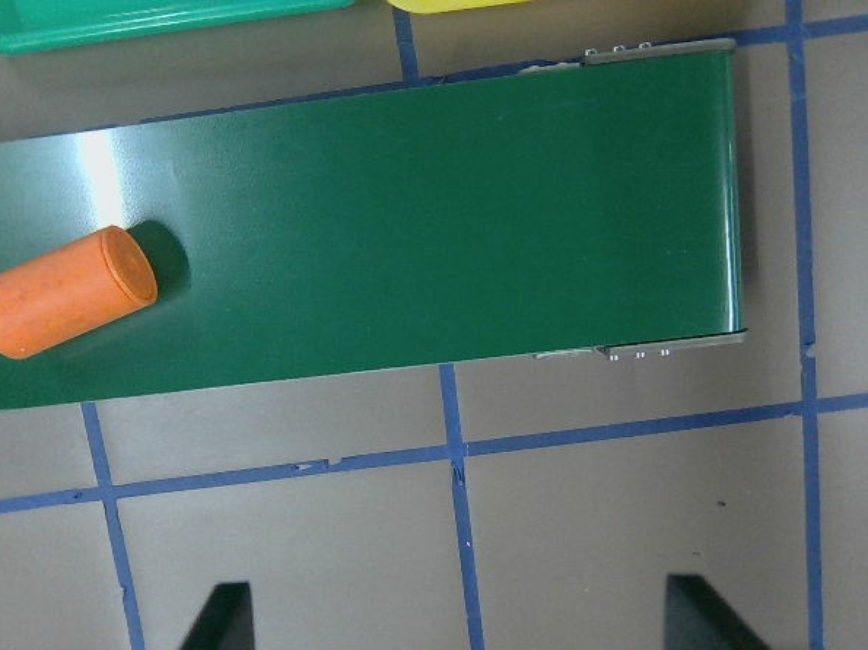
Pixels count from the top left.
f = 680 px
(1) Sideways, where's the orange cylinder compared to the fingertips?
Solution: 17.4 centimeters left
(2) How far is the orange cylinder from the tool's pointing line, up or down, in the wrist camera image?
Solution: 7.2 centimeters up
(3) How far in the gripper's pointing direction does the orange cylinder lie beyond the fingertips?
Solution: 20.4 centimeters
